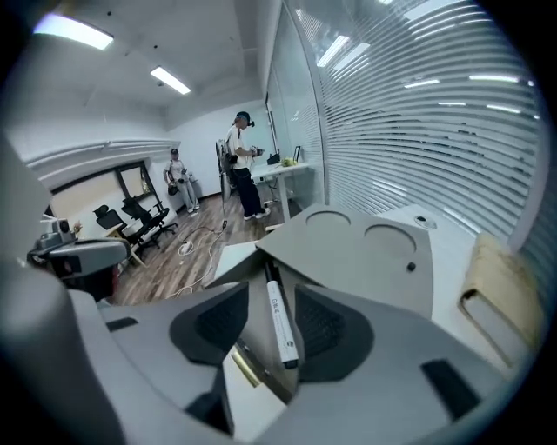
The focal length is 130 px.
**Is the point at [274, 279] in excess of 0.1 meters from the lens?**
yes

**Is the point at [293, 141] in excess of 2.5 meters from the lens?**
no

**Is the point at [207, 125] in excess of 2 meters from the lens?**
yes

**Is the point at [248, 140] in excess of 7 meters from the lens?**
no

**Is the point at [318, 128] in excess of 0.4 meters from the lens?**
yes

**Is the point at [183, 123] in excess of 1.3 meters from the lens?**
yes

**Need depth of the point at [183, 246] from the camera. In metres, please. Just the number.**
1.7

